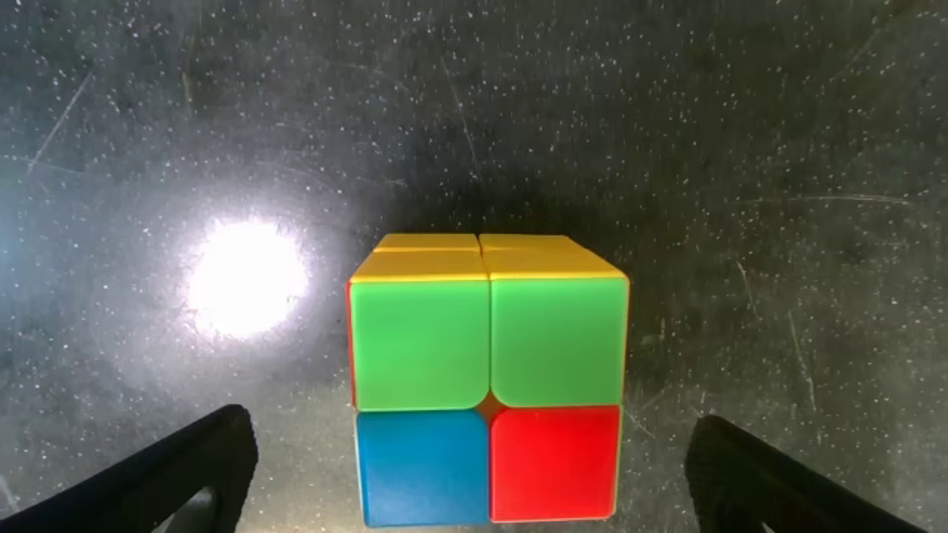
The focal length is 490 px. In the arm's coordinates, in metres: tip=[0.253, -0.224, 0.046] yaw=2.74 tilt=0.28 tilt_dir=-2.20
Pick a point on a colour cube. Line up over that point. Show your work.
Colour cube: pixel (486, 400)
Where the gripper would land: (473, 420)
Gap right in the picture ≈ 0.002 m
Gap up in the picture ≈ 0.008 m
Picture right, in the arm's axes = (cos(yaw), sin(yaw)) = (cos(2.74), sin(2.74)) = (-0.920, 0.391)
Picture up, in the arm's axes = (-sin(yaw), cos(yaw)) = (-0.391, -0.920)
Move = gap right × picture right + gap up × picture up = 0.002 × (-0.920, 0.391) + 0.008 × (-0.391, -0.920) = (-0.005, -0.007) m
Goal = tip + move = (0.253, -0.224) + (-0.005, -0.007) = (0.248, -0.231) m
Distance to move = √((-0.005)² + (-0.007)²) = 0.009 m
Lined up before the move (within 0.02 m)? 0.009 < 0.02, so yes
